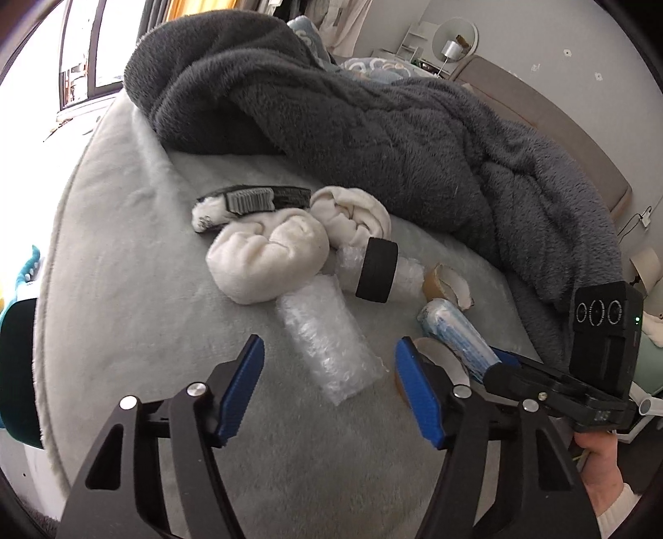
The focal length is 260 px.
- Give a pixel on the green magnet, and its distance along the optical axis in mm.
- I don't see any green magnet in this image.
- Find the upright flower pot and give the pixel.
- No upright flower pot in view, so I can't say.
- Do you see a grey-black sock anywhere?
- yes
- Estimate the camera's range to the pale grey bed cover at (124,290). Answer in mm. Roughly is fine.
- 115 millimetres
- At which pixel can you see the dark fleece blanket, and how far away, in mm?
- (373,125), 246 millimetres
